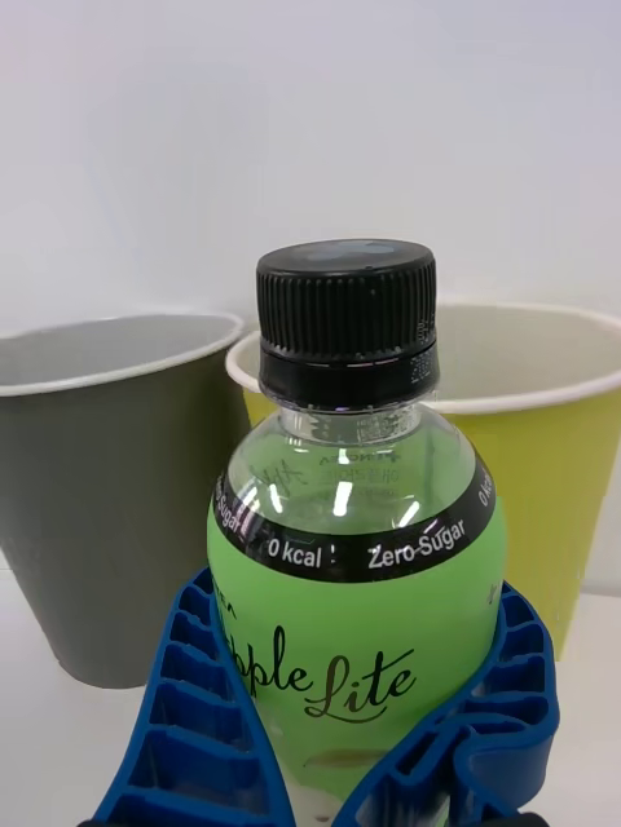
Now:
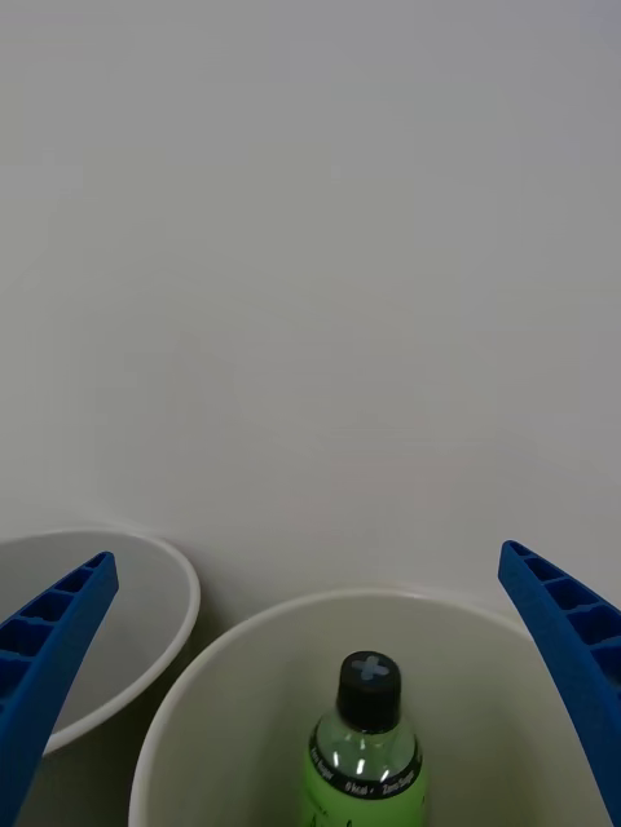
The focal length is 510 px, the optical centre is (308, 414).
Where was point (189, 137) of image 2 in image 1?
out of view
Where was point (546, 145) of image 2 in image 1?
out of view
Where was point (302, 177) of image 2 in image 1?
out of view
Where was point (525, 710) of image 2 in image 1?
[519, 358]
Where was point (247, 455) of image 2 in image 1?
[270, 197]
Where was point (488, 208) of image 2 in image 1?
out of view
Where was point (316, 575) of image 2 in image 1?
hidden
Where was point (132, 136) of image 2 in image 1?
out of view
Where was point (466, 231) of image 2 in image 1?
out of view
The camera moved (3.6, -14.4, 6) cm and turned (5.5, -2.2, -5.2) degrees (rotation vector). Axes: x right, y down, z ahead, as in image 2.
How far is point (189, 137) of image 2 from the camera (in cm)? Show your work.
In image 1: out of view, so can't triangulate
Estimated depth: about 27.9 cm
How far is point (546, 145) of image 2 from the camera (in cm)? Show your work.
In image 1: out of view, so can't triangulate
Estimated depth: about 22.4 cm
